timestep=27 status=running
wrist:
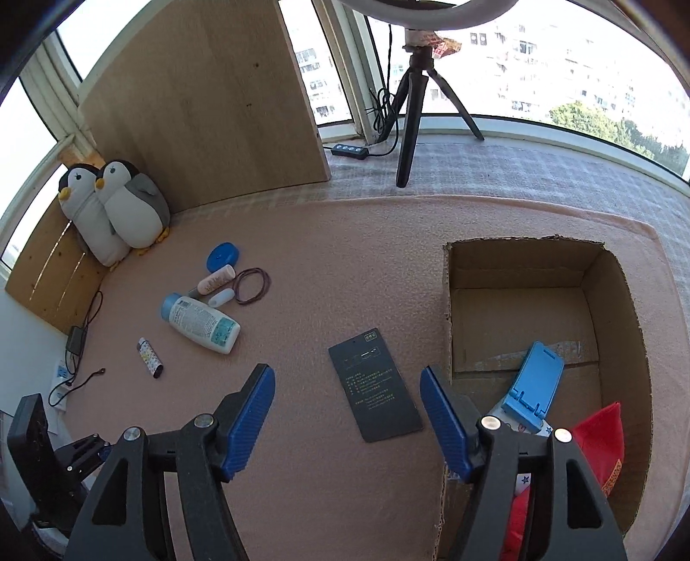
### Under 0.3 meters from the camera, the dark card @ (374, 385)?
Yes

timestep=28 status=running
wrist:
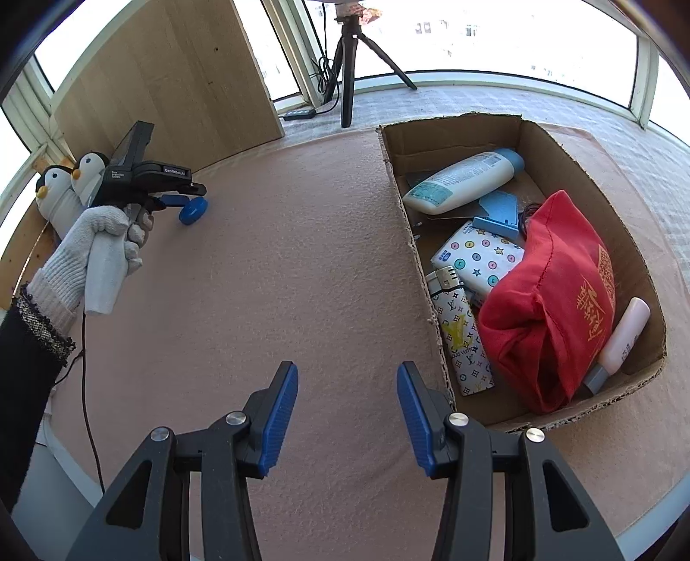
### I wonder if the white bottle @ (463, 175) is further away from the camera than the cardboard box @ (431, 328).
Yes

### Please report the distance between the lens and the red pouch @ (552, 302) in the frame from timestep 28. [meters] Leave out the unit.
0.090

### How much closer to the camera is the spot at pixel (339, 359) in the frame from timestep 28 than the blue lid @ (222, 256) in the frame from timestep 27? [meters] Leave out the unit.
0.143

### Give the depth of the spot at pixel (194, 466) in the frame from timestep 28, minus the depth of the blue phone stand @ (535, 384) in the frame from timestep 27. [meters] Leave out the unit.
-0.093

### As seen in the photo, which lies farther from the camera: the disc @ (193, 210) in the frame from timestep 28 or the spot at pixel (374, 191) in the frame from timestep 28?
disc @ (193, 210) in the frame from timestep 28

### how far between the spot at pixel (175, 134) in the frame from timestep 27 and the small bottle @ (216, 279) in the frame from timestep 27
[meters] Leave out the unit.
0.300

